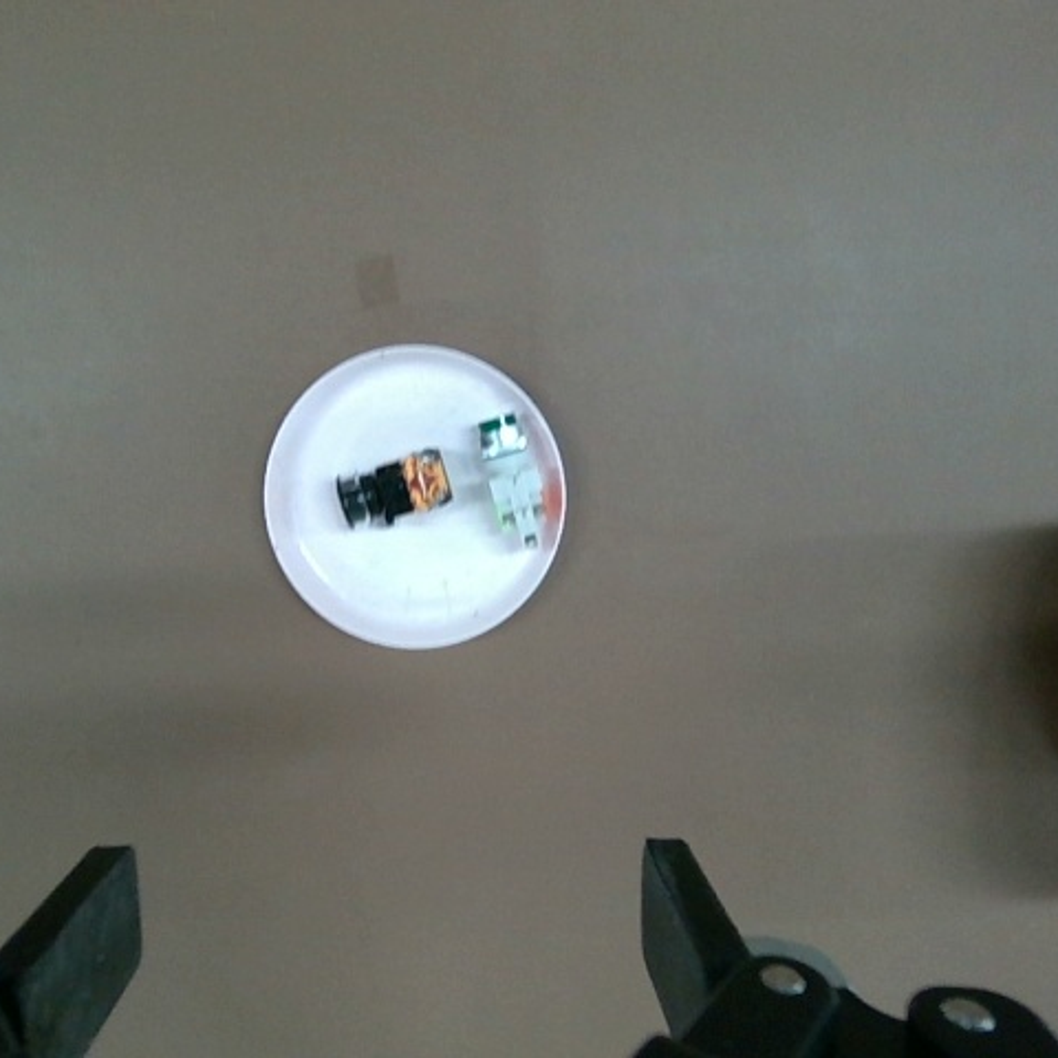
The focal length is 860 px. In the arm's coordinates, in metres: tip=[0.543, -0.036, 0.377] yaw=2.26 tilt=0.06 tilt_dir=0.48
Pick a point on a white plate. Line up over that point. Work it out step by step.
White plate: at (426, 583)
Going straight down, the gripper lands at: (442, 545)
Error right in the image ≈ -0.010 m
Error up in the image ≈ -0.024 m
Image right, in the arm's axes = (cos(yaw), sin(yaw)) = (cos(2.26), sin(2.26)) = (-0.636, 0.772)
Image up, in the arm's axes = (-sin(yaw), cos(yaw)) = (-0.772, -0.636)
Move = error right × image right + error up × image up = -0.010 × (-0.636, 0.772) + (-0.024) × (-0.772, -0.636) = (0.025, 0.008) m
Goal = tip + move = (0.543, -0.036) + (0.025, 0.008) = (0.568, -0.028) m
Distance to move = √(0.025² + 0.008²) = 0.026 m
Lined up to begin with (within 0.02 m)? 0.026 ≥ 0.02, so no
